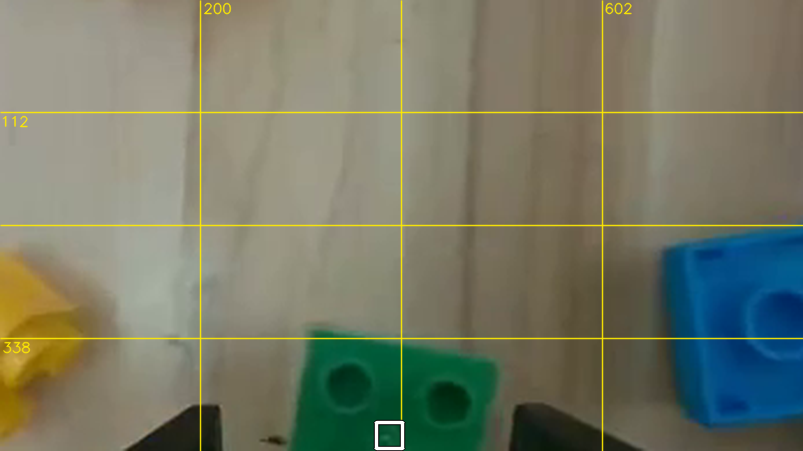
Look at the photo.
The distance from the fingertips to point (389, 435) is 0.7 in.
